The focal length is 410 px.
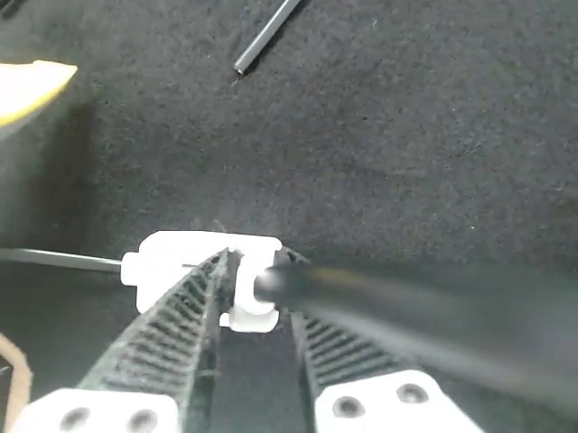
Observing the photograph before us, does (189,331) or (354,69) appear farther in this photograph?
(354,69)

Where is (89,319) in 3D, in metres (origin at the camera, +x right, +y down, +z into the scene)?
(-0.072, 0.040, 0.153)

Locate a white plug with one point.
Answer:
(191, 260)

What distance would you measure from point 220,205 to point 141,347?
69 millimetres

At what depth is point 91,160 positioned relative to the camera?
0.501ft

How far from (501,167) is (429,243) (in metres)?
0.035

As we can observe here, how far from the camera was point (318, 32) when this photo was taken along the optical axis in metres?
0.146

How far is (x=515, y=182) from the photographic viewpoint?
0.141 meters

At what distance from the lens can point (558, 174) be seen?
13.9 centimetres

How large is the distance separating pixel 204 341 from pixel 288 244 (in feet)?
0.201

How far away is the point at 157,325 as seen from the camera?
9.4cm

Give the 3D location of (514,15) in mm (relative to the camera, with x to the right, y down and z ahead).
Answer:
(79, -67, 140)

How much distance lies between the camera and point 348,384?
81mm

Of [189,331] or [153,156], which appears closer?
[189,331]

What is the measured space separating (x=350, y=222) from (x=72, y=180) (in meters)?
0.104

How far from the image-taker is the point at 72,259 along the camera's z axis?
0.153 m

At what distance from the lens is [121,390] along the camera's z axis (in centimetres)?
7.9
